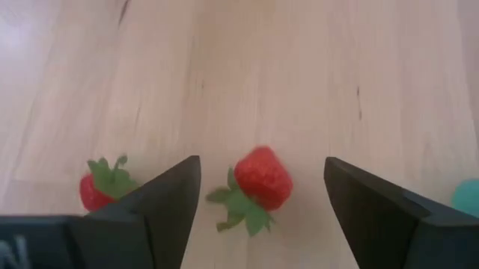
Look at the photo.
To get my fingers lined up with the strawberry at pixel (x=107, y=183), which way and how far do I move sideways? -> 77 millimeters to the left.
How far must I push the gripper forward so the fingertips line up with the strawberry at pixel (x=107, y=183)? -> 9 millimeters.
